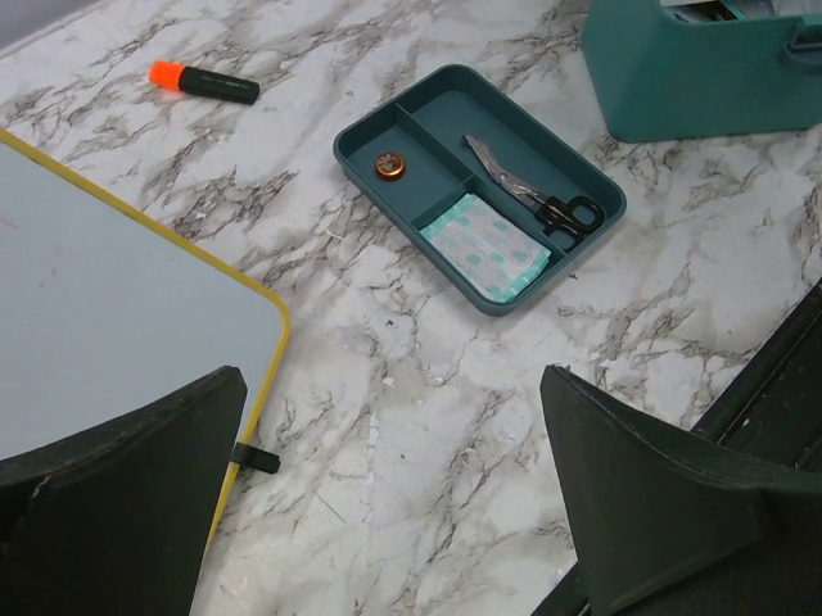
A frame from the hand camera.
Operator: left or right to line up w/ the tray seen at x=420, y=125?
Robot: Right, no doubt.
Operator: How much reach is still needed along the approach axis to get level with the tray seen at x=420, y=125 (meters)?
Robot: I'd say 0.332 m.
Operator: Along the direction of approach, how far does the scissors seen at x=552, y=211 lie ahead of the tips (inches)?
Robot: About 10.1 in, forward only.
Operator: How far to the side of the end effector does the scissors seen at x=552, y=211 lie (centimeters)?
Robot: 12.3 cm right, approximately.
